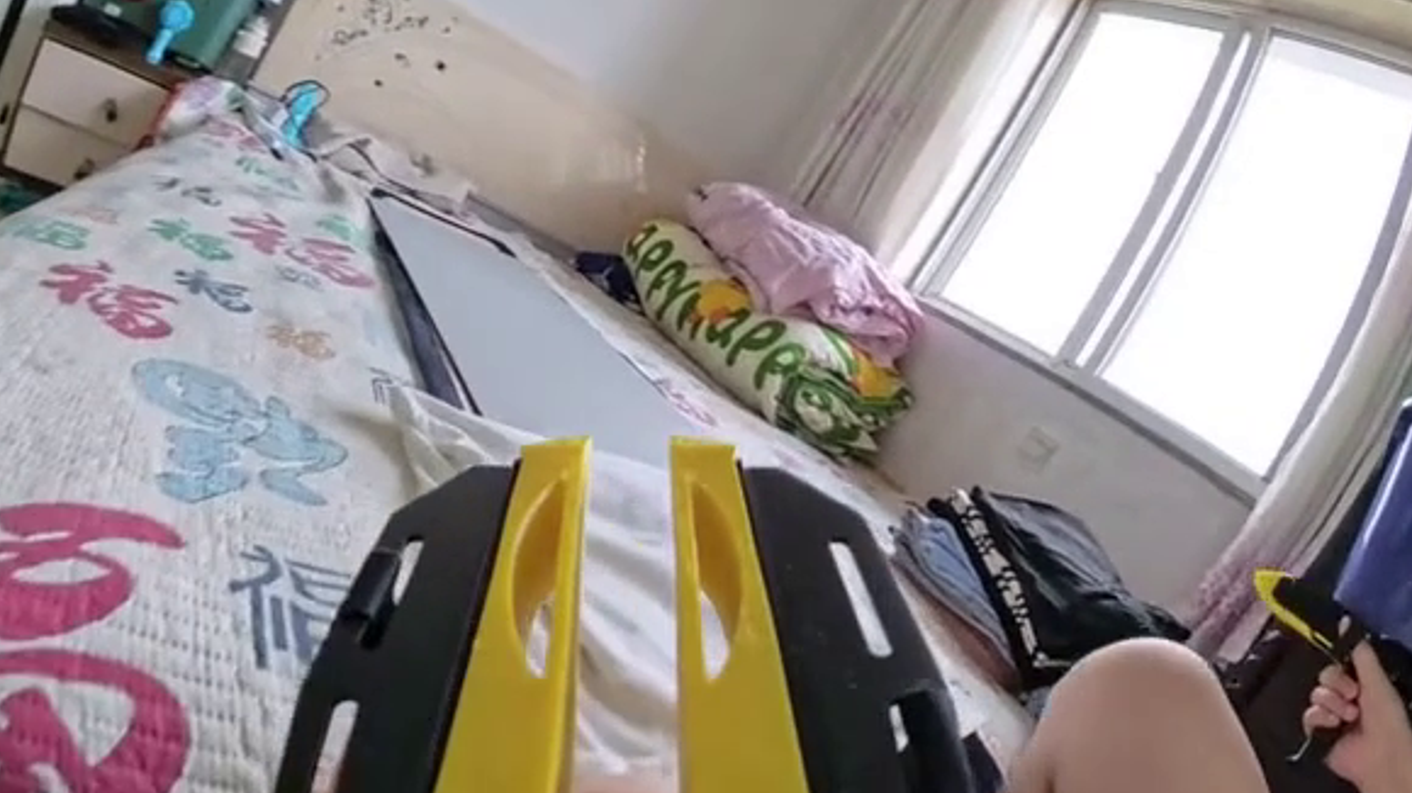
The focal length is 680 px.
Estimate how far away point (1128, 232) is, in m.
2.18
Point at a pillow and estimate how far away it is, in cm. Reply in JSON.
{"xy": [797, 378], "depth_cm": 218.9}
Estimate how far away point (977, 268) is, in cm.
274.3
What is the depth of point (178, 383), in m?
0.54
